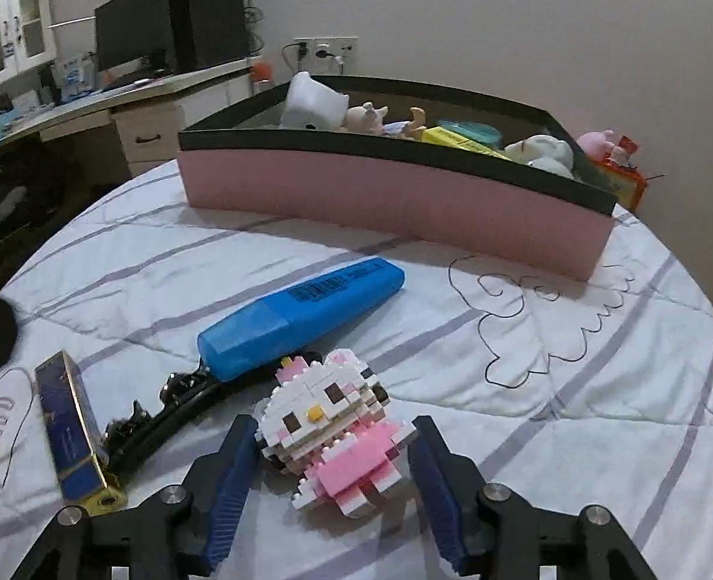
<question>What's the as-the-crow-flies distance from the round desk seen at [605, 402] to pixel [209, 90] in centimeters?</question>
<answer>120.3 centimeters.</answer>
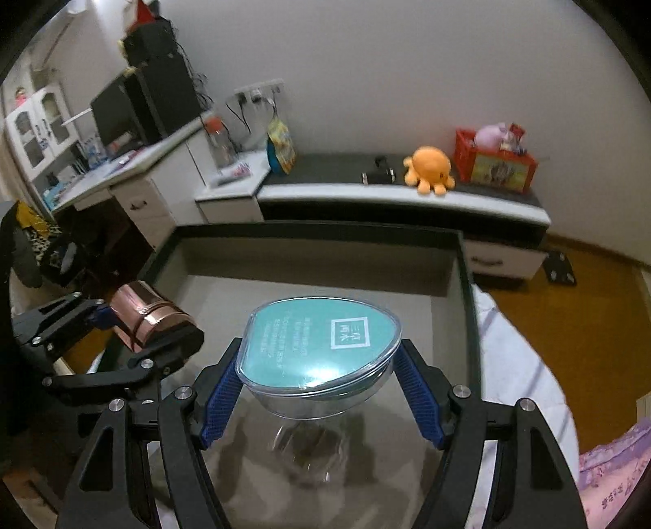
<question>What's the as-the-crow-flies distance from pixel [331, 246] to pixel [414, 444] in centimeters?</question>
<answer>16.2 centimeters.</answer>
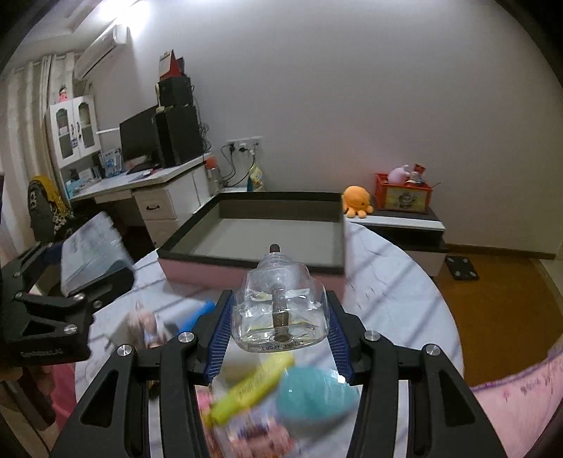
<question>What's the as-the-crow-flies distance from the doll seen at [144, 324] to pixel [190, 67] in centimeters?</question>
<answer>159.5 centimeters.</answer>
